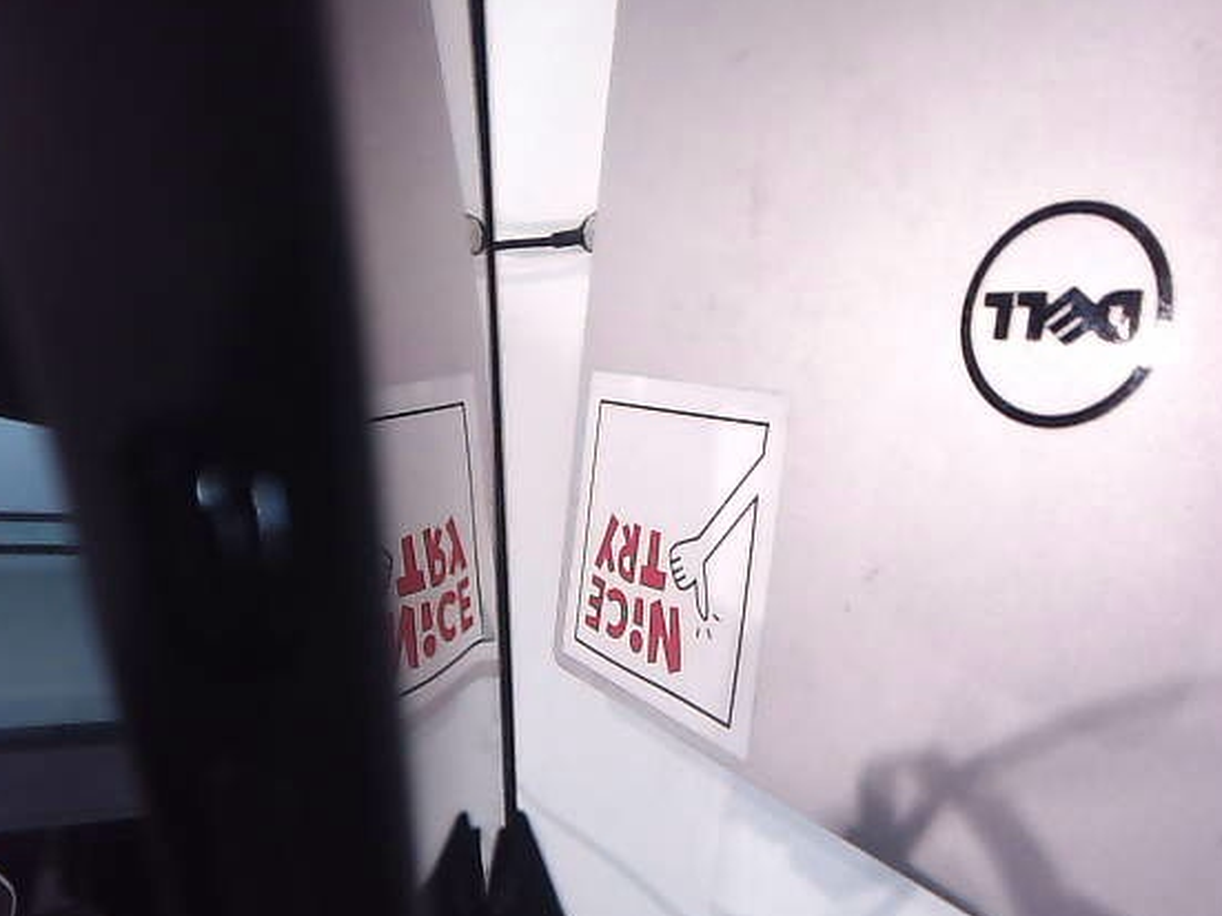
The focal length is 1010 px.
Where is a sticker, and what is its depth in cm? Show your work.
Pixel: (681, 460)
Edges: (651, 706), (691, 385)
Size in pixels = sqrt((691 - 651)^2 + (706 - 385)^2) = 323 px
Real size ≈ 9.0 cm
Depth = focal length * real size / size in pixels = 1010 * 9.0 / 323 = 28.1 cm
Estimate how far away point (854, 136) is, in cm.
22.4
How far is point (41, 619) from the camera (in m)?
3.15
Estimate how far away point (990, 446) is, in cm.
19.1
